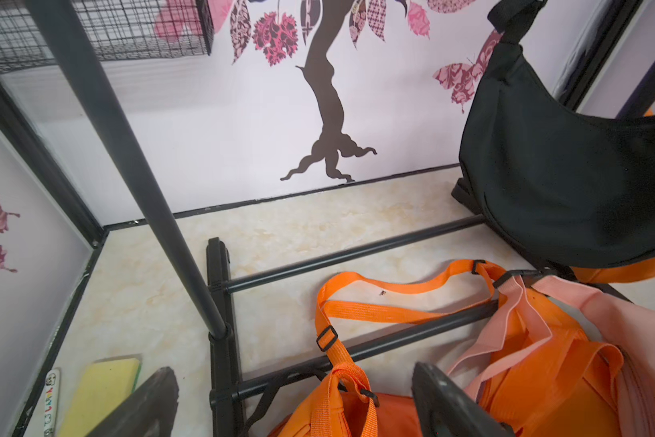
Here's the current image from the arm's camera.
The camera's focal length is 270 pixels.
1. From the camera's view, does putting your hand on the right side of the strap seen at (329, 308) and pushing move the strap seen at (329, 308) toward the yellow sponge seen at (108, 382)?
yes
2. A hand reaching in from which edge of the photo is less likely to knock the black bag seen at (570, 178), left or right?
left
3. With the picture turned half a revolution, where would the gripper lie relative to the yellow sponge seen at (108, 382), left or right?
left
